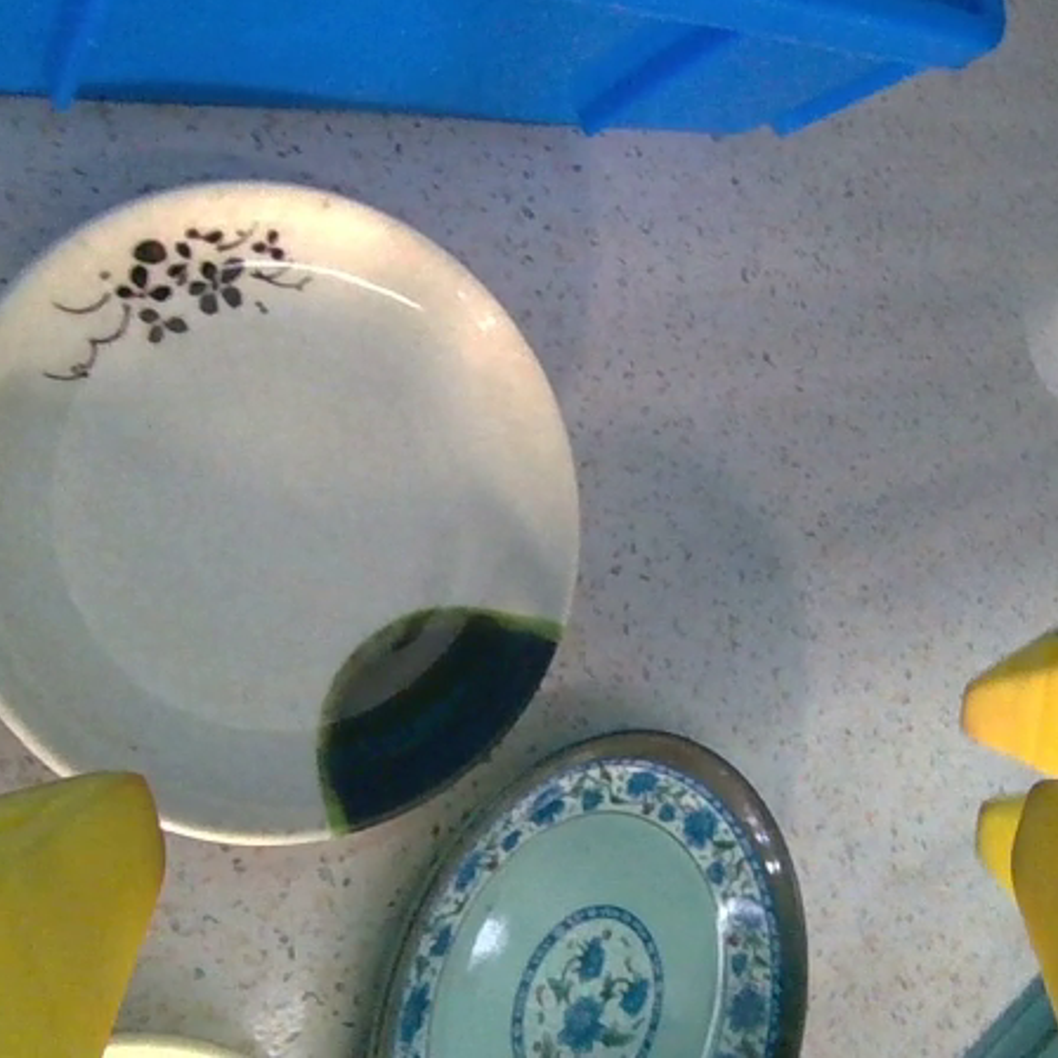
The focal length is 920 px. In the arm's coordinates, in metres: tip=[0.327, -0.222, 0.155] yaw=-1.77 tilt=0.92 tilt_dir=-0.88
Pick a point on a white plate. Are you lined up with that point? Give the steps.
White plate: at (253, 504)
Where the gripper would land, going straight down: (179, 740)
Gap right in the picture ≈ 0.013 m
Gap up in the picture ≈ 0.054 m
Picture right, in the arm's axes = (cos(yaw), sin(yaw)) = (cos(-1.77), sin(-1.77)) = (-0.198, -0.980)
Picture up, in the arm's axes = (-sin(yaw), cos(yaw)) = (0.980, -0.198)
Move = gap right × picture right + gap up × picture up = 0.013 × (-0.198, -0.980) + 0.054 × (0.980, -0.198) = (0.050, -0.023) m
Target = tip + move = (0.327, -0.222) + (0.050, -0.023) = (0.377, -0.245) m
Distance to move = √(0.050² + (-0.023)²) = 0.055 m
Lined up (within 0.02 m)? 0.055 ≥ 0.02, so no
